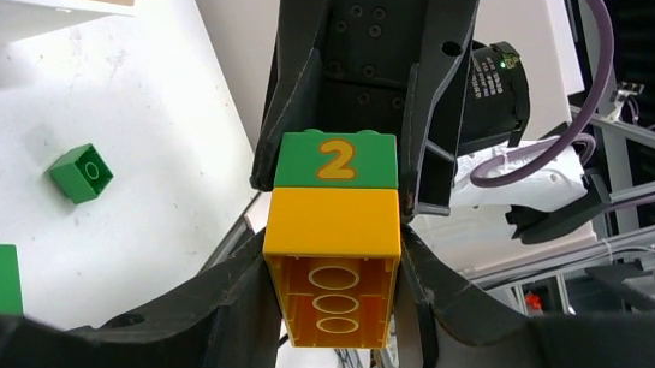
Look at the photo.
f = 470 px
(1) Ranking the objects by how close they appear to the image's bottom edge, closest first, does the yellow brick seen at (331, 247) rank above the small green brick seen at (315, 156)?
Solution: yes
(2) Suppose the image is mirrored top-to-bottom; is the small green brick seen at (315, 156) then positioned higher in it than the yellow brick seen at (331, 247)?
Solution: no
